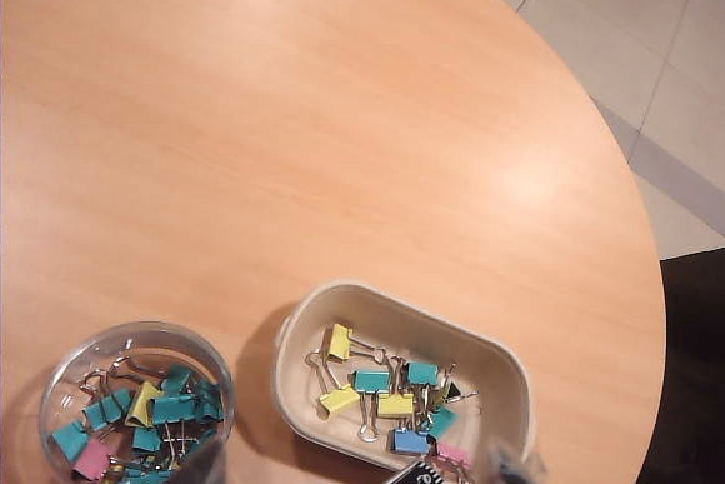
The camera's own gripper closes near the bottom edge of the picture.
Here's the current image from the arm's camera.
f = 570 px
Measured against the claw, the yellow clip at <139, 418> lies left.
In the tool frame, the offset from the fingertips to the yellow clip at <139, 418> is 15.2 cm to the left, 17.9 cm down and 17.6 cm forward.
